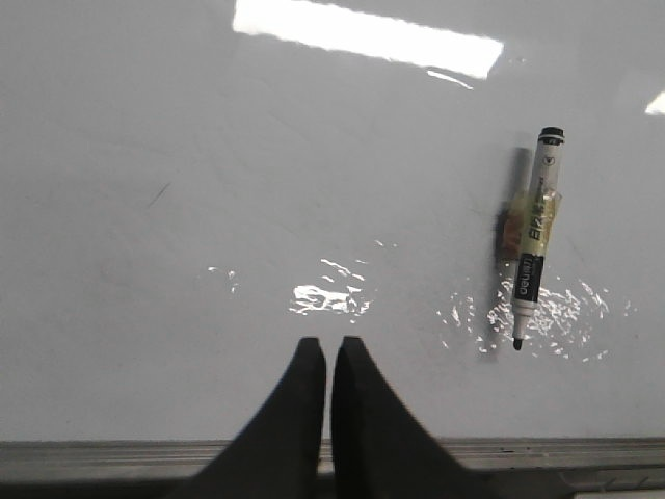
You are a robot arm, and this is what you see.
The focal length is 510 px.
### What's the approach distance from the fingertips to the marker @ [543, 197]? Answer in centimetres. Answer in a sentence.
Measured along the approach axis, the fingertips are short of the marker @ [543, 197] by 19.6 centimetres.

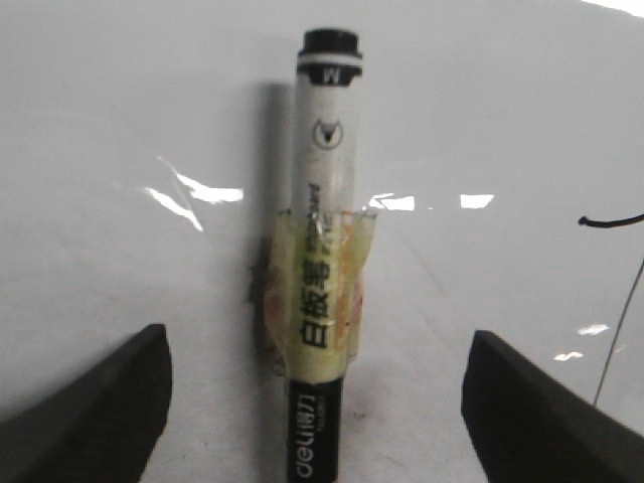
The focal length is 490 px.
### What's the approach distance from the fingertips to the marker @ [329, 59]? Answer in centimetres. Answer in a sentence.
Measured along the approach axis, the fingertips are short of the marker @ [329, 59] by 1.6 centimetres.

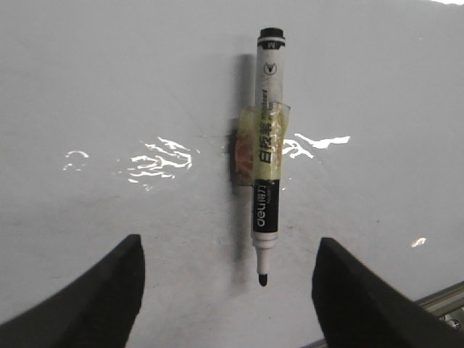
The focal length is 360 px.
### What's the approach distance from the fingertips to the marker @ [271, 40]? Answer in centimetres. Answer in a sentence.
Measured along the approach axis, the fingertips are short of the marker @ [271, 40] by 10.1 centimetres.

